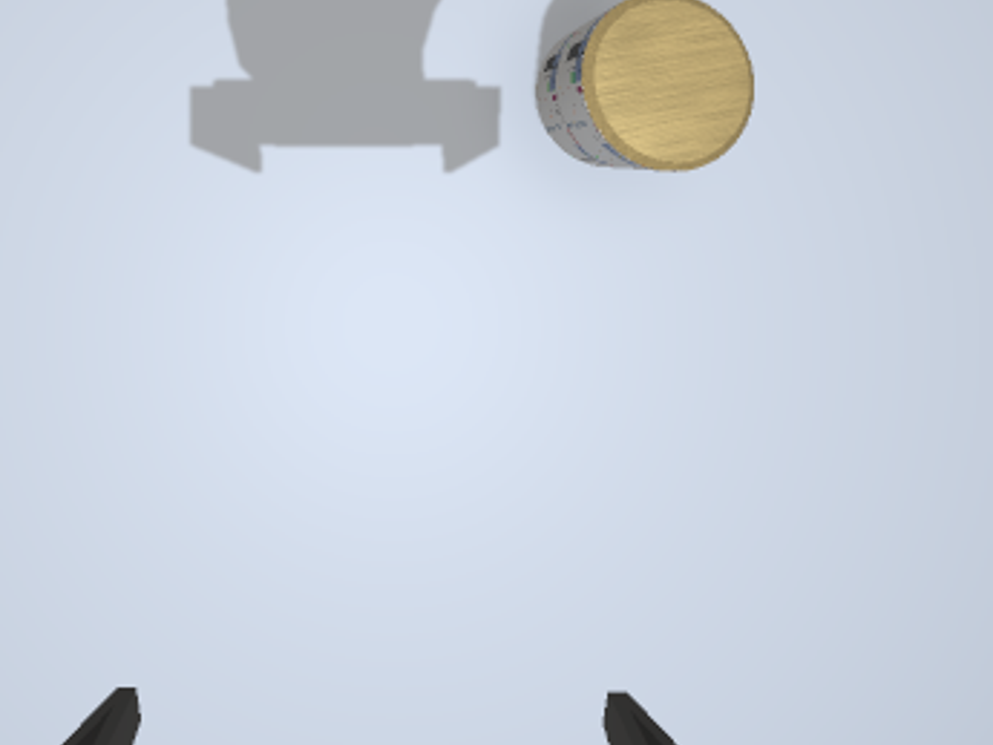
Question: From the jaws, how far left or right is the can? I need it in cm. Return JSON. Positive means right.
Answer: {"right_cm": 10.7}

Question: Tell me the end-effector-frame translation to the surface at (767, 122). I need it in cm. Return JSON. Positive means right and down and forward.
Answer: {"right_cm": 21.0, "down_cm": -10.6, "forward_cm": 34.3}

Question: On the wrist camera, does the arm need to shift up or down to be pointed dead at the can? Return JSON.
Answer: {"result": "up"}

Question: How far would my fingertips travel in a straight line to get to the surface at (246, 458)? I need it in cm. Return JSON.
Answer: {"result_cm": 35.7}

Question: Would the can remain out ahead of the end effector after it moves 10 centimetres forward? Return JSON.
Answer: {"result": true}

